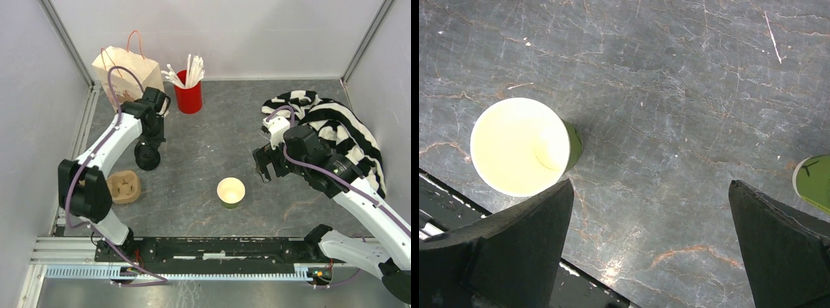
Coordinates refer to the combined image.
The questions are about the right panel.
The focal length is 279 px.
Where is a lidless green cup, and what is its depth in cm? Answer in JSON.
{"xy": [520, 146], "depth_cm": 25.5}
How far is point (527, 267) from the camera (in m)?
0.095
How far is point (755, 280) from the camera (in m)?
0.113
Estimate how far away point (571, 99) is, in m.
0.353
